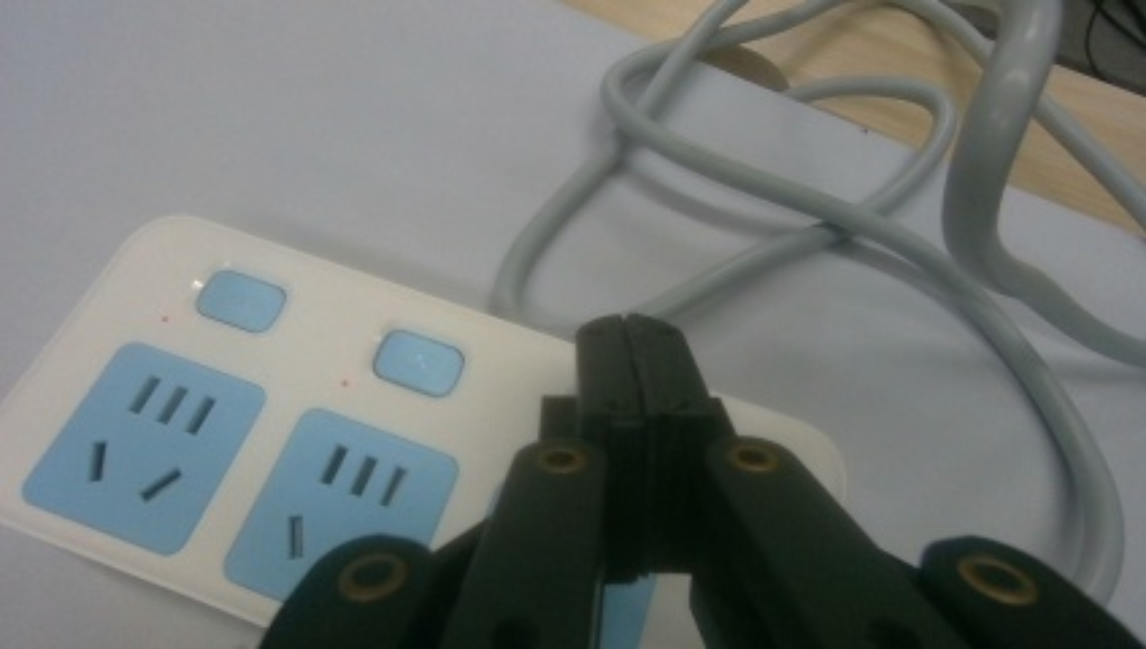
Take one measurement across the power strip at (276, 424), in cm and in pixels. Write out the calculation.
Physical size ~ 7.0 cm
Opposite edges: (214, 605), (332, 265)
Size in the image = sqrt((332 - 214)**2 + (605 - 265)**2) = 360 px
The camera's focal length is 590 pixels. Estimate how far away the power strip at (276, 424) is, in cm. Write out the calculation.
Depth = focal length * physical size / size in the image = 590 * 7.0 / 360 = 11.5 cm
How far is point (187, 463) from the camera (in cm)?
11.3
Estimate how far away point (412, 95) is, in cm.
19.0
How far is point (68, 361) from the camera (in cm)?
12.0
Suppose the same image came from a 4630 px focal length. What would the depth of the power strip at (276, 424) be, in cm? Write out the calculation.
Depth = focal length * physical size / size in the image = 4630 * 7.0 / 360 = 90.0 cm
